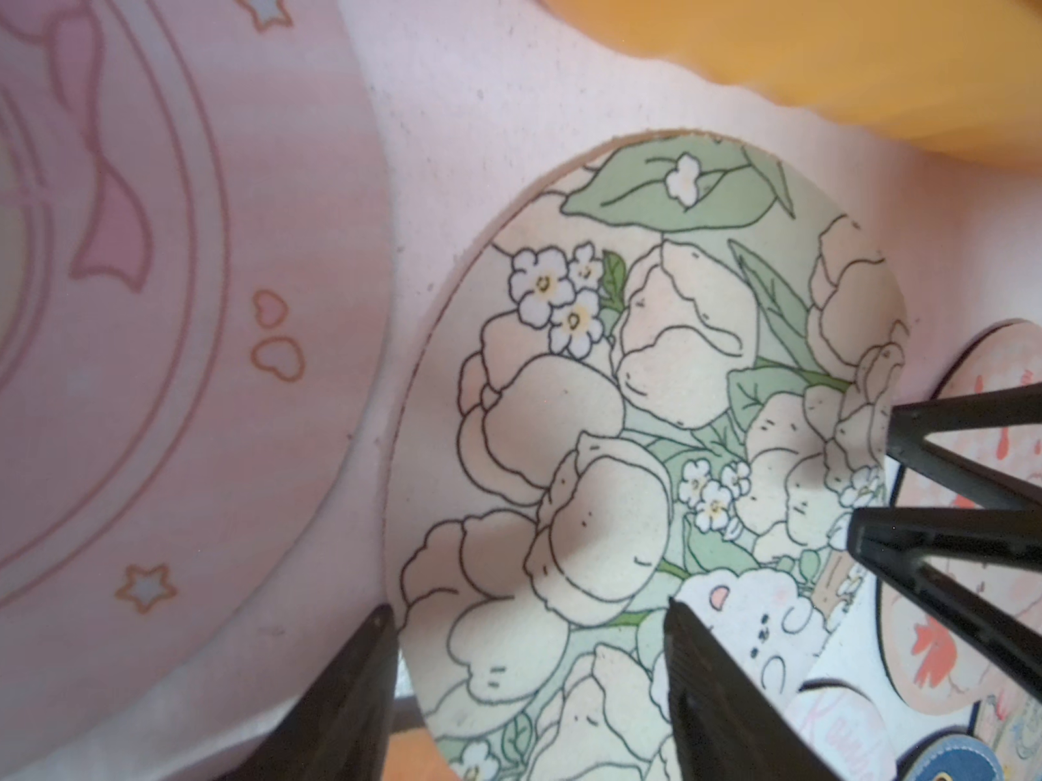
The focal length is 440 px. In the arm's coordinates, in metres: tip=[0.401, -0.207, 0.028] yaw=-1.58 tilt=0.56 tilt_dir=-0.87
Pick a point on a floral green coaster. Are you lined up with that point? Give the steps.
Floral green coaster: pixel (611, 434)
Spot straight below the gripper: (502, 600)
Gap right in the image ≈ 0.031 m
Gap up in the image ≈ 0.036 m
Image right, in the arm's axes = (cos(yaw), sin(yaw)) = (cos(-1.58), sin(-1.58)) = (-0.009, -1.000)
Image up, in the arm's axes = (-sin(yaw), cos(yaw)) = (1.000, -0.009)
Move = gap right · image right + gap up · image up = 0.031 · (-0.009, -1.000) + 0.036 · (1.000, -0.009) = (0.036, -0.031) m
Target = tip + move = (0.401, -0.207) + (0.036, -0.031) = (0.437, -0.238) m
Length of the move = √(0.036² + (-0.031)²) = 0.048 m
Lined up (within 0.02 m)? 0.048 ≥ 0.02, so no
